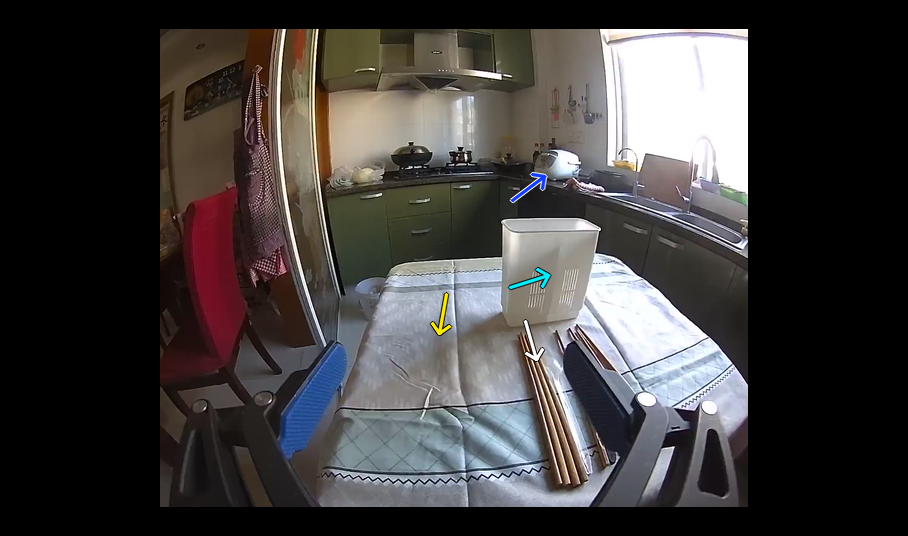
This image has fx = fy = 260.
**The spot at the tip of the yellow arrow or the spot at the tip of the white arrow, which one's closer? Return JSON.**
{"result": "spot at the tip of the white arrow"}

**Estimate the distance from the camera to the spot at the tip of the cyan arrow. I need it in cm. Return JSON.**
{"result_cm": 36.1}

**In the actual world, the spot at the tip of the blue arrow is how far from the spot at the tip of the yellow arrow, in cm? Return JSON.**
{"result_cm": 155.0}

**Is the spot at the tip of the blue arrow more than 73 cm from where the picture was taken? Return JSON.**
{"result": true}

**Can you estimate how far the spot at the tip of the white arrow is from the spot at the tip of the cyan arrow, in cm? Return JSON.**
{"result_cm": 12.0}

